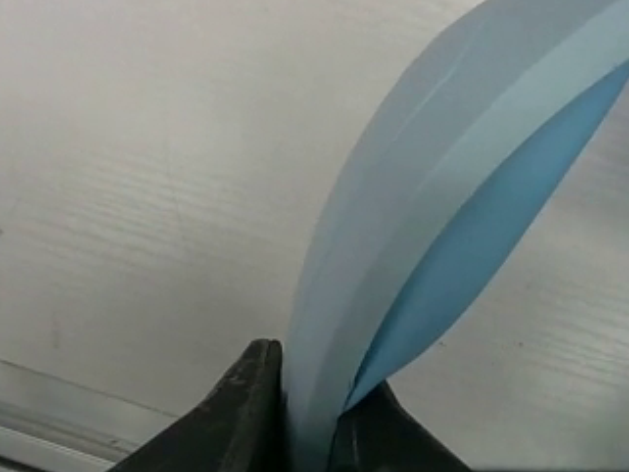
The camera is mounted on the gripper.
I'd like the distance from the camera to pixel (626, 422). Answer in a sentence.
The distance between the lens and pixel (626, 422) is 0.218 meters.

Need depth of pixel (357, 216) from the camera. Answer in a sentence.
Pixel (357, 216) lies at roughly 0.106 meters from the camera.

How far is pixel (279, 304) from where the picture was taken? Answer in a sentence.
The distance between the lens and pixel (279, 304) is 0.224 meters.

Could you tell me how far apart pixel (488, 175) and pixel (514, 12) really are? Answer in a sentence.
Pixel (514, 12) lies at a distance from pixel (488, 175) of about 0.027 meters.

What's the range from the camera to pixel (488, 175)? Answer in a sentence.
Pixel (488, 175) lies at roughly 0.095 meters from the camera.

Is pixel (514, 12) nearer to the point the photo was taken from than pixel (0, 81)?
yes

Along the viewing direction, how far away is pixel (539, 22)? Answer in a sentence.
The camera sees pixel (539, 22) at a depth of 0.098 meters.

